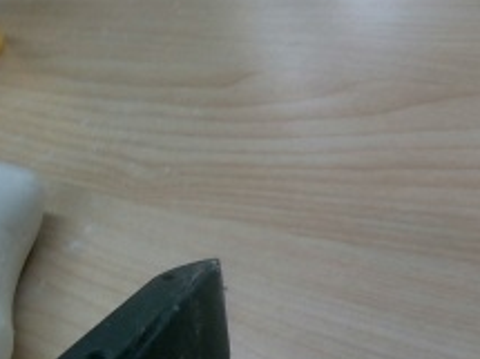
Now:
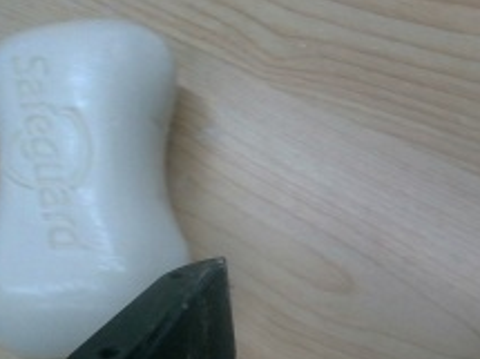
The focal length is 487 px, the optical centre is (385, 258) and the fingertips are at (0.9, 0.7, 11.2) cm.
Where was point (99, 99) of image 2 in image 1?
out of view
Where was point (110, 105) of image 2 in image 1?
out of view
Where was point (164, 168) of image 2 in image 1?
[14, 270]
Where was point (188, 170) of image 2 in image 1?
[47, 276]
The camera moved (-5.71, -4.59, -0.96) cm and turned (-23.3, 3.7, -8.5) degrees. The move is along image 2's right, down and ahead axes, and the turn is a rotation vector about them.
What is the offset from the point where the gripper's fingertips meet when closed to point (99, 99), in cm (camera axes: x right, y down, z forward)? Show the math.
In image 1: out of view, so can't triangulate
Depth by eye ≈ 12.3 cm
Right of the camera = (x - centre x) × depth / focal length = (99 - 385) × 12.3 / 487 = -7.2 cm
Down from the camera = (y - centre y) × depth / focal length = (99 - 258) × 12.3 / 487 = -4.0 cm
From the fingertips = (right, down, depth) - fingertips = (-7.2, -4.0, 12.3) - (0.9, 0.7, 11.2) = (-8.1, -4.7, 1.1) cm
Between the fingers? no
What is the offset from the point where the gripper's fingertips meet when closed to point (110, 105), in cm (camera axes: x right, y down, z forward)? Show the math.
In image 1: out of view, so can't triangulate
Depth by eye ≈ 12.4 cm
Right of the camera = (x - centre x) × depth / focal length = (110 - 385) × 12.4 / 487 = -7.0 cm
Down from the camera = (y - centre y) × depth / focal length = (105 - 258) × 12.4 / 487 = -3.9 cm
From the fingertips = (right, down, depth) - fingertips = (-7.0, -3.9, 12.4) - (0.9, 0.7, 11.2) = (-7.9, -4.6, 1.2) cm
Between the fingers? no
